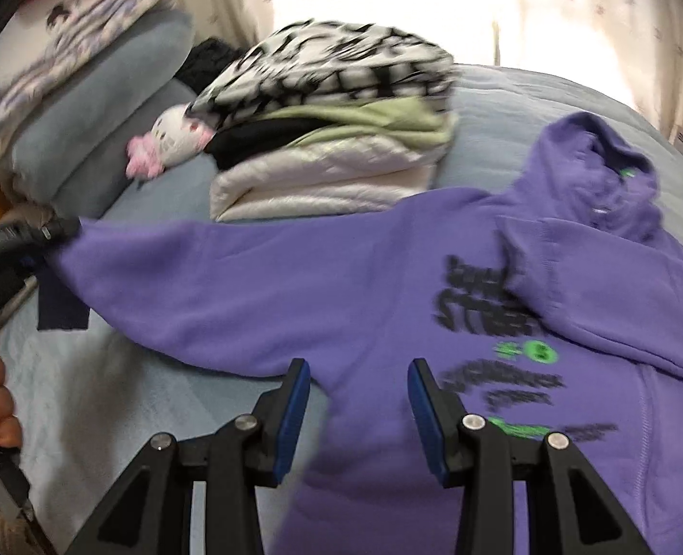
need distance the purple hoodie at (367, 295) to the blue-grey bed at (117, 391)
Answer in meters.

0.263 meters

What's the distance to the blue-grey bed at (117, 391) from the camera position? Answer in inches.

8.4 inches

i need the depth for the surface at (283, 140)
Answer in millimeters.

284 millimeters

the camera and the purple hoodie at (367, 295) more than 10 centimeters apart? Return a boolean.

True

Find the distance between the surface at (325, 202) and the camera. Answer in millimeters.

315 millimeters

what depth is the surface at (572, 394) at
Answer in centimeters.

14.3 centimeters

